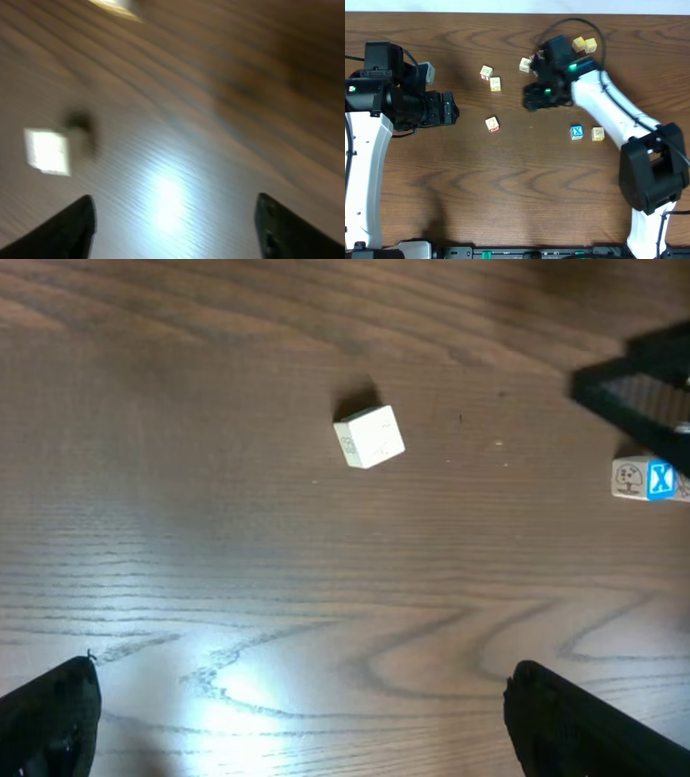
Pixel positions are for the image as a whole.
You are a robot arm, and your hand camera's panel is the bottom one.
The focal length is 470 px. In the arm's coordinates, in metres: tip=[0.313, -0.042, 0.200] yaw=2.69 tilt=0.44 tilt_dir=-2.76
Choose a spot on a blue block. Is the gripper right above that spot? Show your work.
Blue block: at (661, 482)
Spot straight below the gripper: (202, 528)
Error right in the image ≈ 0.341 m
Error up in the image ≈ 0.028 m
Image right, in the arm's axes = (cos(yaw), sin(yaw)) = (cos(2.69), sin(2.69)) = (-0.900, 0.436)
Image up, in the arm's axes = (-sin(yaw), cos(yaw)) = (-0.436, -0.900)
Move = error right × image right + error up × image up = 0.341 × (-0.900, 0.436) + 0.028 × (-0.436, -0.900) = (-0.319, 0.123) m
Goal = tip + move = (0.313, -0.042) + (-0.319, 0.123) = (-0.006, 0.081) m
Distance to move = √((-0.319)² + 0.123²) = 0.342 m
Lined up (within 0.02 m)? 0.342 ≥ 0.02, so no
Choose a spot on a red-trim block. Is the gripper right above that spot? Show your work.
Red-trim block: at (368, 435)
Spot straight below the gripper: (202, 528)
Error right in the image ≈ 0.096 m
Error up in the image ≈ 0.058 m
Image right, in the arm's axes = (cos(yaw), sin(yaw)) = (cos(2.69), sin(2.69)) = (-0.900, 0.436)
Image up, in the arm's axes = (-sin(yaw), cos(yaw)) = (-0.436, -0.900)
Move = error right × image right + error up × image up = 0.096 × (-0.900, 0.436) + 0.058 × (-0.436, -0.900) = (-0.112, -0.010) m
Goal = tip + move = (0.313, -0.042) + (-0.112, -0.010) = (0.201, -0.052) m
Distance to move = √((-0.112)² + (-0.010)²) = 0.112 m
Lined up (within 0.02 m)? 0.112 ≥ 0.02, so no
